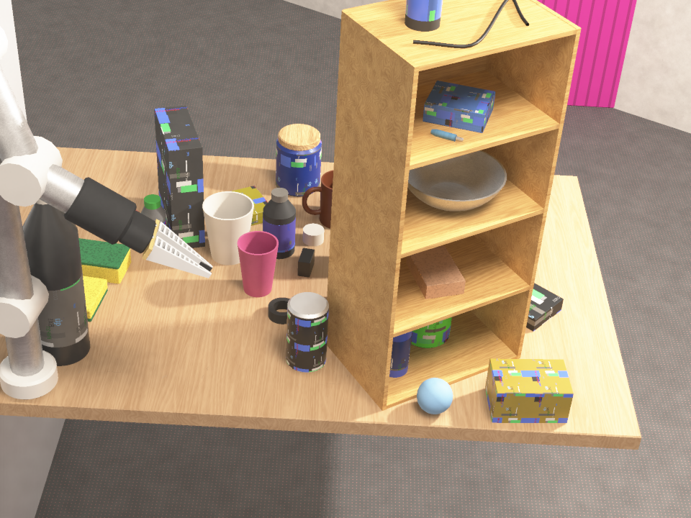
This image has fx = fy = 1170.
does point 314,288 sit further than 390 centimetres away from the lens no
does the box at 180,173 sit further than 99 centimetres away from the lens yes
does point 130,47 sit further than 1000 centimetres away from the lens no
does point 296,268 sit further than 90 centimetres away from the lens yes
